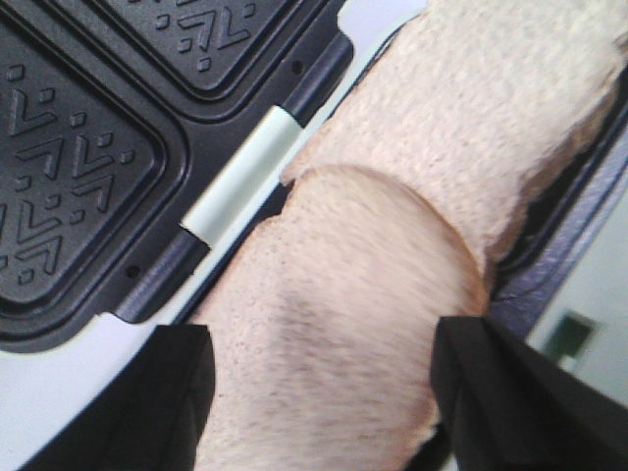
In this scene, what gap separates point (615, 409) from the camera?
75 millimetres

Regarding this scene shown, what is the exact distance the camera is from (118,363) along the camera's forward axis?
0.781 ft

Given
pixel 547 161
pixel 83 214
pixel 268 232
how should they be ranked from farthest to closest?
1. pixel 83 214
2. pixel 268 232
3. pixel 547 161

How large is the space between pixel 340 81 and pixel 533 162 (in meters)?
0.132

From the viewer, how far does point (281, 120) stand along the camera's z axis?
0.250 metres

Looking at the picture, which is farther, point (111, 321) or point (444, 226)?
point (111, 321)

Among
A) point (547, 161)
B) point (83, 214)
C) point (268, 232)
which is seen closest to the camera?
point (547, 161)

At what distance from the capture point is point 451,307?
14.3 cm

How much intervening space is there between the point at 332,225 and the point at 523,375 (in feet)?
0.315

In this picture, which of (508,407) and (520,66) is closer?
(508,407)

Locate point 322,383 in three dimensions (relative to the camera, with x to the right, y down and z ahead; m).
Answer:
(0.004, 0.052, 0.157)

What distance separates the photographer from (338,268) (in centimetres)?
16.8

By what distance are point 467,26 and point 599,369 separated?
14.1cm

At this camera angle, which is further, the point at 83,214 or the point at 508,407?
the point at 83,214

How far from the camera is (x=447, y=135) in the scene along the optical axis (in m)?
0.182

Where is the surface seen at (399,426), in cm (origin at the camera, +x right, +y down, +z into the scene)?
(2.6, 5.9, 14.1)

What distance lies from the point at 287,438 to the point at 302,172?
108 millimetres

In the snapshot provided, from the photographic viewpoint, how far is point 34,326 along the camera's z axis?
21.6 cm

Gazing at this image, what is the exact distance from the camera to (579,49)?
171mm

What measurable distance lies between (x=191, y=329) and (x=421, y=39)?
6.51 inches

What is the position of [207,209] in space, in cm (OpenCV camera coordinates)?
(-5.2, -0.7, 24.0)

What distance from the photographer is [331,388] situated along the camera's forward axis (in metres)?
0.155

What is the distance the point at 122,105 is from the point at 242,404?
136 millimetres
